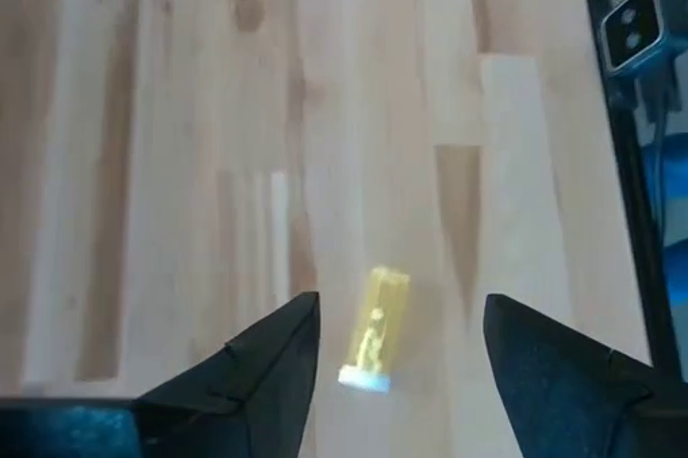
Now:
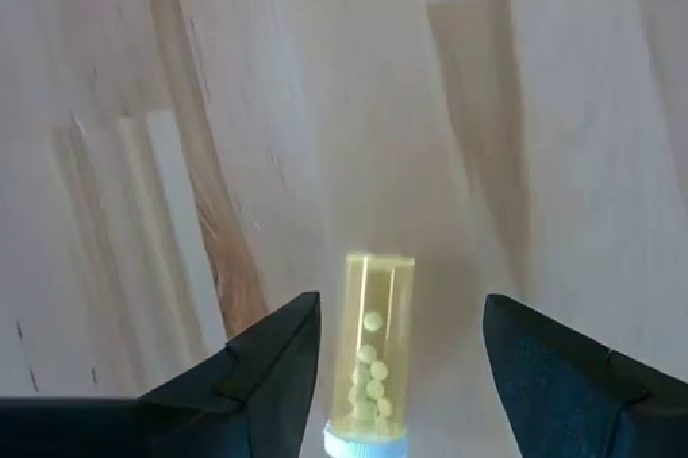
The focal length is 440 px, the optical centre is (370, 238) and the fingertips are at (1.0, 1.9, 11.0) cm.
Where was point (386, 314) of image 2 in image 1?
[386, 311]
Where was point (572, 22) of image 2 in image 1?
[516, 165]
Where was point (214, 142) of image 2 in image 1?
[305, 198]
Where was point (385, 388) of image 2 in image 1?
[379, 354]
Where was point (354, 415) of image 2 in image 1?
[359, 367]
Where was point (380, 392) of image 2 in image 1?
[375, 356]
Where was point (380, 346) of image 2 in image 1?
[380, 330]
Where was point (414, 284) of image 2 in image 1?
[407, 293]
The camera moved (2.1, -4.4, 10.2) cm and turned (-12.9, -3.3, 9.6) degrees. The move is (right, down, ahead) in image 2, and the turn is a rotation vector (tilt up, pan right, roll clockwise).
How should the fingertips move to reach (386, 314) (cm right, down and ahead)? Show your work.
Match in image 1: (386, 311)
Lens distortion: small
With the camera's turn undone = (386, 311) rotated by (12.9, 3.3, -9.6) degrees = (415, 206)
Disparity in y = 206 - 314 = -108 px
Pixels from centre = 206 - 238 = -32 px
Depth = (focal length * move down - pixels from centre * move ahead) / disparity = (440 * (-4.4) - (-32) * 10.2) / (-108) = (-1936 - (-326.4)) / (-108) = -1609.6 / (-108) = 14.9 cm
Right of the camera = (x - centre x) * depth / focal length = (386 - 370) * 14.9 / 440 = 0.5 cm
Down from the camera = (y - centre y) * depth / focal length = (314 - 238) * 14.9 / 440 = 2.6 cm
From the fingertips = (right, down, depth) - fingertips = (0.5, 2.6, 14.9) - (1.0, 1.9, 11.0) = (-0.5, 0.7, 3.9) cm
If I closed now, would that point be between the fingertips? no
